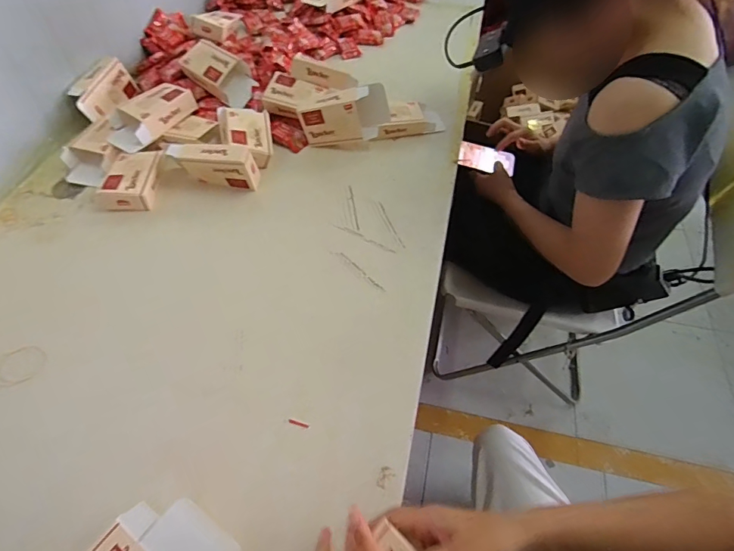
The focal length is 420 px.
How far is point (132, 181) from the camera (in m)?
0.66
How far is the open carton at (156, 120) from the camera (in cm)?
71.8
